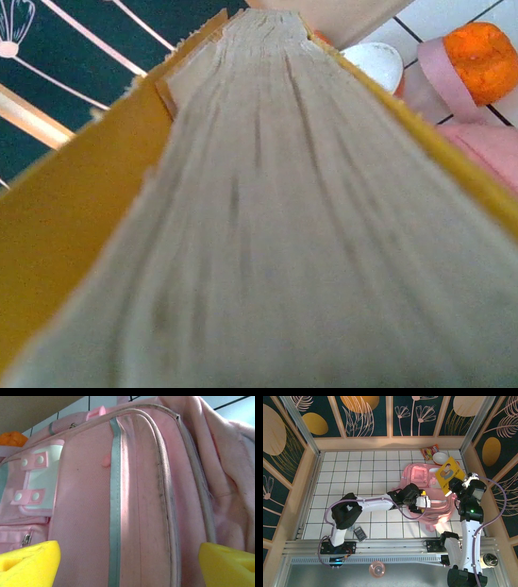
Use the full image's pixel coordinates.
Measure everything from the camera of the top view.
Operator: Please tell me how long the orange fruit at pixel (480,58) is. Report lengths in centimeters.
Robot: around 7.4 centimeters
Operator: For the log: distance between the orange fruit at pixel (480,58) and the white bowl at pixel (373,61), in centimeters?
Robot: around 11.4 centimeters
